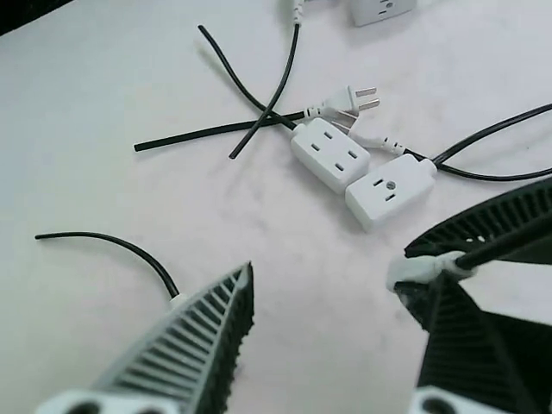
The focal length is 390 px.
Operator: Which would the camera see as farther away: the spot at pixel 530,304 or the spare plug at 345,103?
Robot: The spare plug at 345,103, by depth.
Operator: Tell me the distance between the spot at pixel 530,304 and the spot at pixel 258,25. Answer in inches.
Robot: I get 10.9 in.
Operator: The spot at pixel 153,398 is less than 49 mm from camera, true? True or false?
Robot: False
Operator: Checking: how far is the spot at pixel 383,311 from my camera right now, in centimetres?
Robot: That's 22.5 cm.
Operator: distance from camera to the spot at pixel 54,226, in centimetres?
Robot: 28.4 cm or so.
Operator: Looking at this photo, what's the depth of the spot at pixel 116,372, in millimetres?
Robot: Close to 82 mm.
